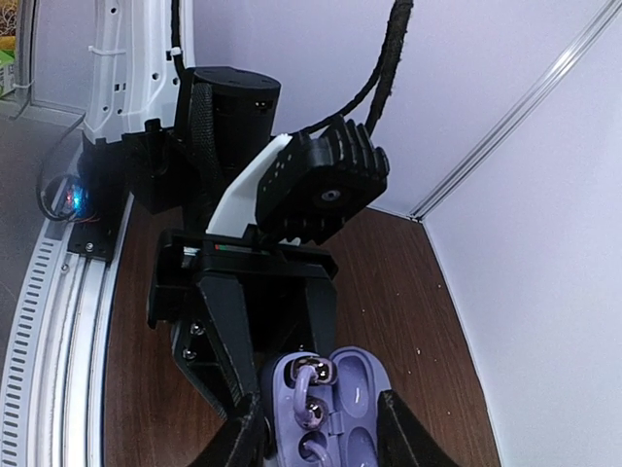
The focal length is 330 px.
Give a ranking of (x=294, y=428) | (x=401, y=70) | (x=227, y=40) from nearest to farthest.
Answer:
(x=294, y=428) < (x=227, y=40) < (x=401, y=70)

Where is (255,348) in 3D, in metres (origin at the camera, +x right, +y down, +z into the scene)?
(-0.036, 0.070, 0.187)

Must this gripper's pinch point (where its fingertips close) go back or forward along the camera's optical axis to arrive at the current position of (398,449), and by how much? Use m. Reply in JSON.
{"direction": "back", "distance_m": 0.026}

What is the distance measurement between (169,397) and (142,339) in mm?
81

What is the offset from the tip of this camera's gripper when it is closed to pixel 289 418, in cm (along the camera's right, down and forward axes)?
(-1.1, 1.3, 1.5)

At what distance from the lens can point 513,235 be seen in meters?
0.66

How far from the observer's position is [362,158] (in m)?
0.11

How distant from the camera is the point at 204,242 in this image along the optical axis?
0.15 meters

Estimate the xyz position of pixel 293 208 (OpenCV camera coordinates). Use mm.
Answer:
(-8, -8, 121)

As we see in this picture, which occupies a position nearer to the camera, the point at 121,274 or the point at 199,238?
the point at 199,238

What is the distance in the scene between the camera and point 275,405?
0.353 feet

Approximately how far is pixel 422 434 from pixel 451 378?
62.5cm

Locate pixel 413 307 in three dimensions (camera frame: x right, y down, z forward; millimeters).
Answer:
(204, 158, 654)

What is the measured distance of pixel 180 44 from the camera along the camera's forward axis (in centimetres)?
22.7

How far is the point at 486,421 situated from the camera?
0.55 m

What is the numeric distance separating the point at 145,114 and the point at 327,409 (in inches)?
9.32

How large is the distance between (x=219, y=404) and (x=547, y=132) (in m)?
0.81

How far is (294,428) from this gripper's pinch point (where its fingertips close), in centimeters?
2.4

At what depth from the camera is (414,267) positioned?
736mm

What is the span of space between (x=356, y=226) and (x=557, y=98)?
0.58 meters

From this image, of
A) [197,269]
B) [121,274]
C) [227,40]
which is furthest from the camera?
[227,40]

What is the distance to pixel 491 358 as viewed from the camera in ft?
2.06

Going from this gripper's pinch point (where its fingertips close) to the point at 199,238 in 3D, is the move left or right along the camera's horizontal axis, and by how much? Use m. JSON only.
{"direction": "left", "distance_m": 0.057}

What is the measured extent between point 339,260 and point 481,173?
17.86 inches

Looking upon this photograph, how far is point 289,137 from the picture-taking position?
0.401ft

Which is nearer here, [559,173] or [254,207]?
[254,207]

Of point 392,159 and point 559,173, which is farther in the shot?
point 392,159
